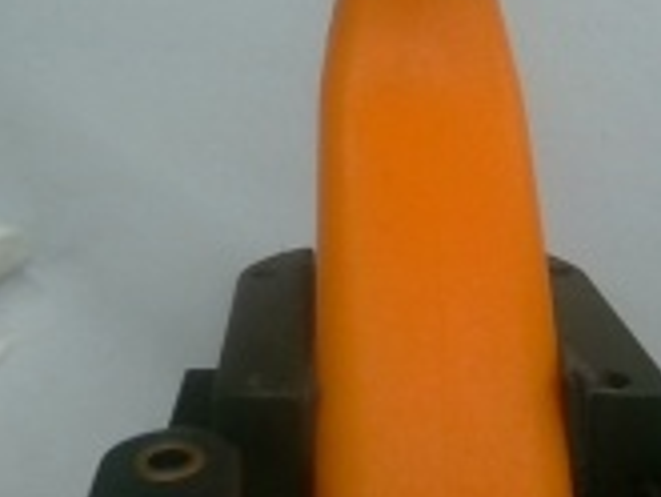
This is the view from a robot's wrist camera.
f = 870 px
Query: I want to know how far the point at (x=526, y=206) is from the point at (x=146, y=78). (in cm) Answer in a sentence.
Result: I get 17.1 centimetres.
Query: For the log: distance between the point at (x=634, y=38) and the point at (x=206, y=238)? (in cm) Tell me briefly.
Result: Roughly 13.3 centimetres in a straight line.
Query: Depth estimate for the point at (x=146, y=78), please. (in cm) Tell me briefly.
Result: Close to 24.0 centimetres.
